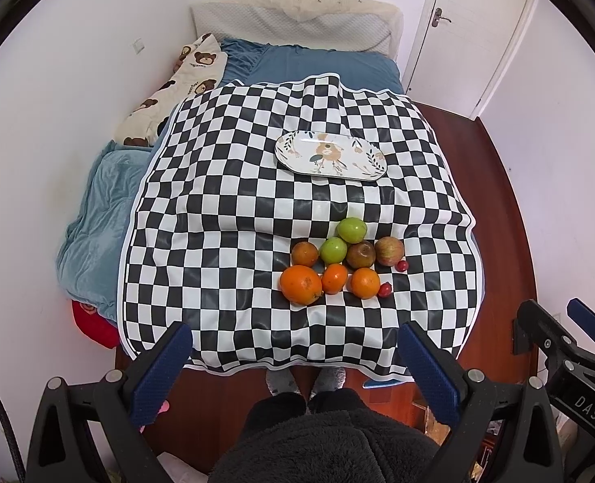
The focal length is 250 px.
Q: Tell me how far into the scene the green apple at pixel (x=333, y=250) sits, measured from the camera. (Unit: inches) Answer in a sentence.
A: That's 20.1 inches.
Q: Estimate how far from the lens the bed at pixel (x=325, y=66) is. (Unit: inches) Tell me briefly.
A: 51.7 inches or so.
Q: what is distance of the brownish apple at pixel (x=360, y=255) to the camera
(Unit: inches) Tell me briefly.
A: 20.1 inches.
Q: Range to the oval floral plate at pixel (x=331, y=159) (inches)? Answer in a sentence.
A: The camera is 23.0 inches from the oval floral plate at pixel (x=331, y=159).
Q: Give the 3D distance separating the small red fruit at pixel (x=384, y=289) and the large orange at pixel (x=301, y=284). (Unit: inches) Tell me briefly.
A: 7.1 inches or so.
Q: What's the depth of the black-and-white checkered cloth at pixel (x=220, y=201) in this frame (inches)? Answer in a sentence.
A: The camera is 19.4 inches from the black-and-white checkered cloth at pixel (x=220, y=201).
